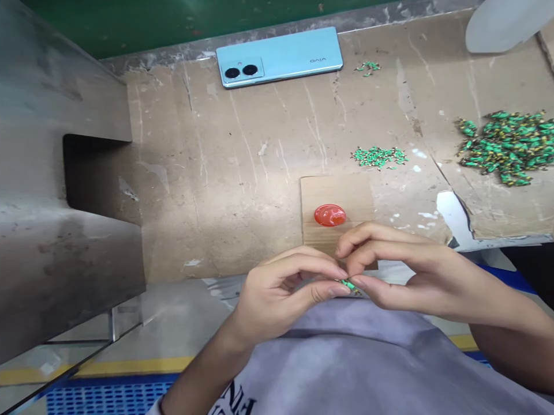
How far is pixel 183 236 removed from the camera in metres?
0.26

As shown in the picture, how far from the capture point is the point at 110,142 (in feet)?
0.91

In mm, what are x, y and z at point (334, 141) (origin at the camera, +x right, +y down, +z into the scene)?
(77, -116, 237)

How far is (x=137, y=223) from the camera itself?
0.27 meters

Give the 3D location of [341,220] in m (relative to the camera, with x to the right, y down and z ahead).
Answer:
(0.071, 0.019, 0.195)

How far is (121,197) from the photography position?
27.4 cm

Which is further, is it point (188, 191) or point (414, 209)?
point (188, 191)

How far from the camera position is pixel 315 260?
0.478 feet

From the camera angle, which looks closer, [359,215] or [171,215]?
[359,215]

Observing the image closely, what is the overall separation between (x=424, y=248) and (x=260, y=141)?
239mm

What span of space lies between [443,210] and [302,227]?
0.18m

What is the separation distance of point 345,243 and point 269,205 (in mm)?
118

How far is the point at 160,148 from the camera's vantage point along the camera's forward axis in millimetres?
265

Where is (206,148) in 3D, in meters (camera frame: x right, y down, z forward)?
(-0.097, -0.109, 0.256)

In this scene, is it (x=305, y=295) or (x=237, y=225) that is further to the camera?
(x=237, y=225)

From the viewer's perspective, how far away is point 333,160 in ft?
0.77

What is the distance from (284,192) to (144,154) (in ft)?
0.71

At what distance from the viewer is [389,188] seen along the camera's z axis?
0.23m

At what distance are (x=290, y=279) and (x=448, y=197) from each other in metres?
0.23

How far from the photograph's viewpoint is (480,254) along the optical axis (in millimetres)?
888

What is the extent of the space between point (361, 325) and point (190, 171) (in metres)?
0.39
